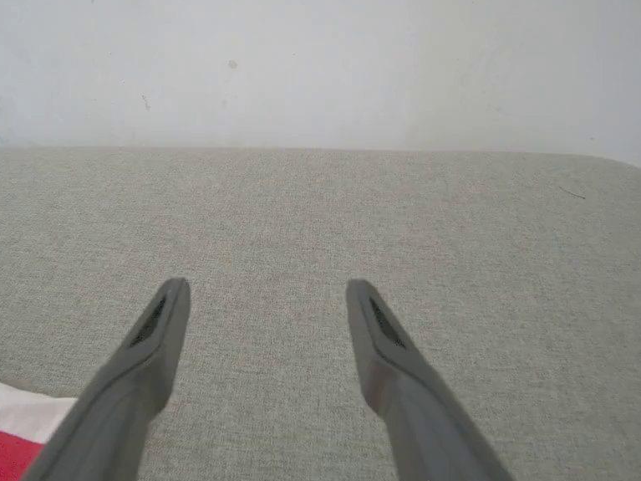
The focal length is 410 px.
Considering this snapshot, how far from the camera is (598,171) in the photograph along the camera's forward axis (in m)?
0.414

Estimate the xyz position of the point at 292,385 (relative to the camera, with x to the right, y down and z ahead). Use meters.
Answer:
(-0.015, 0.073, 0.208)

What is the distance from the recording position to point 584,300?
0.269 m

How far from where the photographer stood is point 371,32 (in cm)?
46.5

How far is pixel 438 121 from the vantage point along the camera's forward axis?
1.754 ft

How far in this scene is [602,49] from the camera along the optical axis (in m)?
0.470

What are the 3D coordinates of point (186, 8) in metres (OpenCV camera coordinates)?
(-0.151, -0.263, 0.450)

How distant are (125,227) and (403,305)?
0.666 ft

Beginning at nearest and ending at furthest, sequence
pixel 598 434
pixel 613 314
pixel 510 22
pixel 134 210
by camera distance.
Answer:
pixel 598 434 < pixel 613 314 < pixel 134 210 < pixel 510 22

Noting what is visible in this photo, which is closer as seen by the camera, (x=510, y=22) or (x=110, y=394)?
(x=110, y=394)

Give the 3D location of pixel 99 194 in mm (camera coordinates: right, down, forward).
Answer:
(-188, -39, 332)

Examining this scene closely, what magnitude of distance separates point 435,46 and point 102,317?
0.438m

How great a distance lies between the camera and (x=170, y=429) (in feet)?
0.614

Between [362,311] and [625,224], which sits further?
[625,224]

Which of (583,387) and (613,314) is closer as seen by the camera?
(583,387)

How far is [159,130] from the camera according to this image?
21.89 inches

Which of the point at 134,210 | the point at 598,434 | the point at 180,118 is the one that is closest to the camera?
the point at 598,434

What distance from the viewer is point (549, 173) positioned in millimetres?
400

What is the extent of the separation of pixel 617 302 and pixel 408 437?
25.8 cm

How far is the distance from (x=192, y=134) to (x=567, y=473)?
0.527 metres

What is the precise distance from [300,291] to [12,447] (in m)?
0.164

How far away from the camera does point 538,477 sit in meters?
0.187

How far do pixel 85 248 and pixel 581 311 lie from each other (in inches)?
12.56
